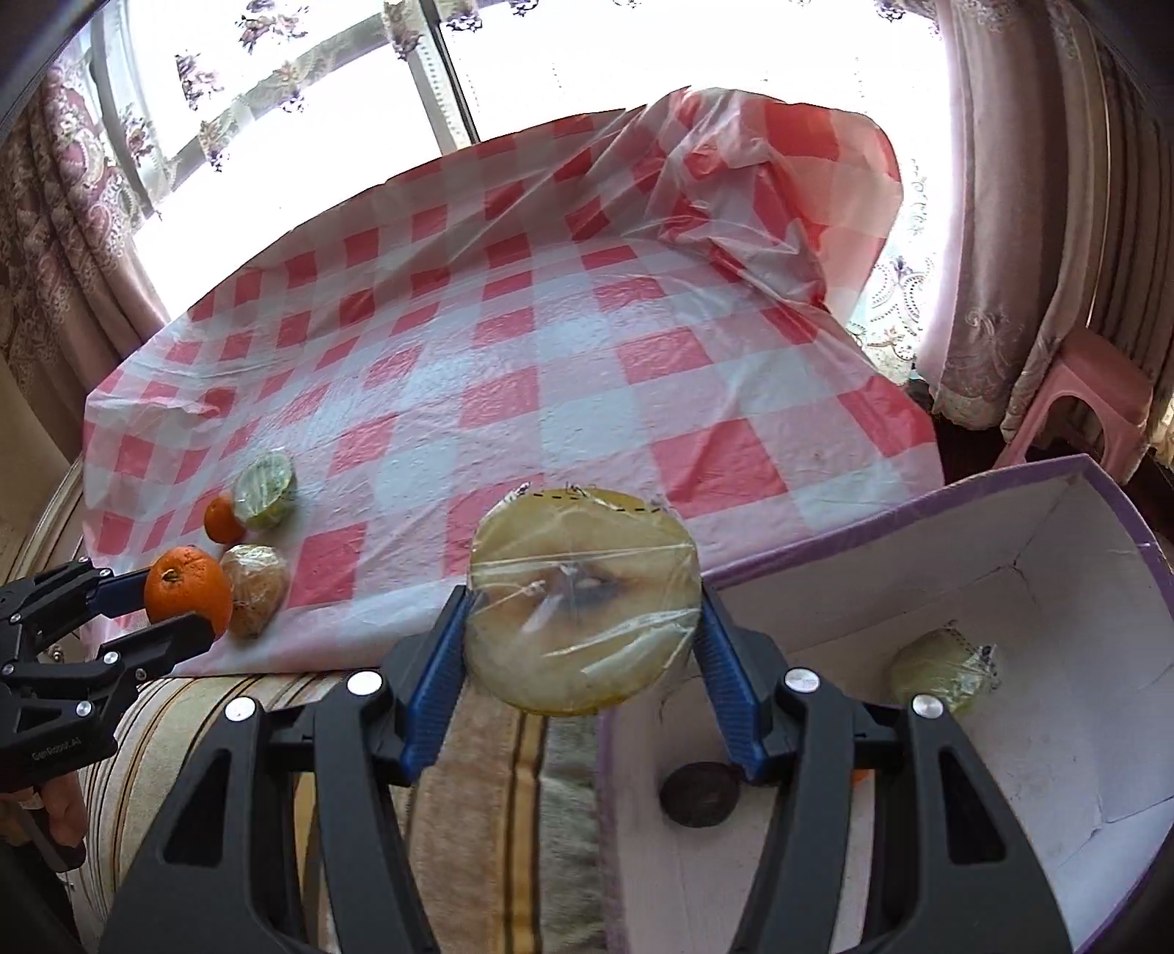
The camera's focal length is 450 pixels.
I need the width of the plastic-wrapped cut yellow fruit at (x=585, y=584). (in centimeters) 5.5
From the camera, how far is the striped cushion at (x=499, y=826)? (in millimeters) 126
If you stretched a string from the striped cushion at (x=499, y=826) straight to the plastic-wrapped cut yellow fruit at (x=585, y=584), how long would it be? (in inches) 4.2
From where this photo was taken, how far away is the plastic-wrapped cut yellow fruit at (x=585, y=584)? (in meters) 0.107
